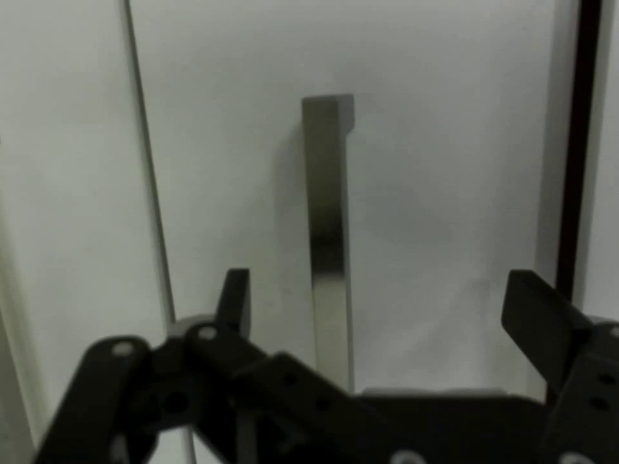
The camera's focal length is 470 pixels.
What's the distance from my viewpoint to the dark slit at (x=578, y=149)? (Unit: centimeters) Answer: 16.5
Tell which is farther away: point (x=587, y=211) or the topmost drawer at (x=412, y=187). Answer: topmost drawer at (x=412, y=187)
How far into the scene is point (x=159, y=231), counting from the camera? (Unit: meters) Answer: 0.221
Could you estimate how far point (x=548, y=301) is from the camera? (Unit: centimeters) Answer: 13.8
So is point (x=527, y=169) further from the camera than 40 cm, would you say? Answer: No
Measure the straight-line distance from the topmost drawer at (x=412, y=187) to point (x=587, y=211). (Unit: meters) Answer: 0.058
